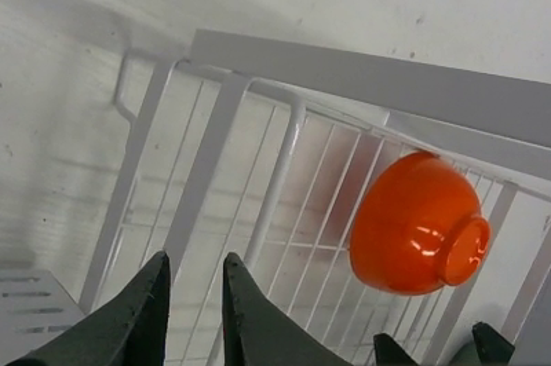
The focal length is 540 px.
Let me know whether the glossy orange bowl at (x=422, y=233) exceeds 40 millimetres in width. Yes
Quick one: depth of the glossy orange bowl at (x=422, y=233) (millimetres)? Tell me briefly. It's roughly 352 millimetres from the lens.
